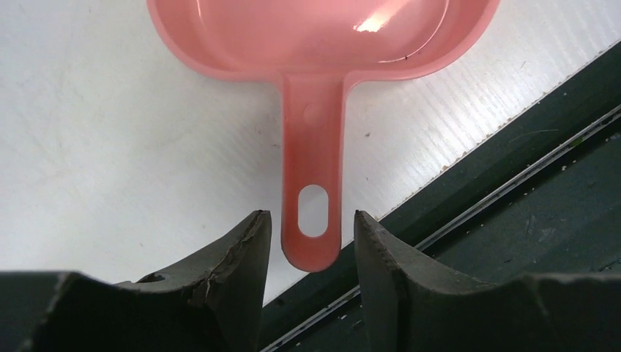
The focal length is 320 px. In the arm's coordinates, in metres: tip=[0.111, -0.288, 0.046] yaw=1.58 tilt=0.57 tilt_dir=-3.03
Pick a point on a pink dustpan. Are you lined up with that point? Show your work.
Pink dustpan: at (313, 45)
Spot straight below the gripper: (317, 220)
Gap right in the picture ≈ -0.004 m
Gap up in the picture ≈ 0.078 m
Picture right, in the arm's axes = (cos(yaw), sin(yaw)) = (cos(1.58), sin(1.58)) = (-0.009, 1.000)
Picture up, in the arm's axes = (-sin(yaw), cos(yaw)) = (-1.000, -0.009)
Move = gap right * picture right + gap up * picture up = -0.004 * (-0.009, 1.000) + 0.078 * (-1.000, -0.009) = (-0.078, -0.005) m
New position = tip + move = (0.111, -0.288) + (-0.078, -0.005) = (0.033, -0.293) m
Length of the move = sqrt((-0.078)^2 + (-0.005)^2) = 0.078 m
Lined up (within 0.02 m)? 0.078 >= 0.02, so no
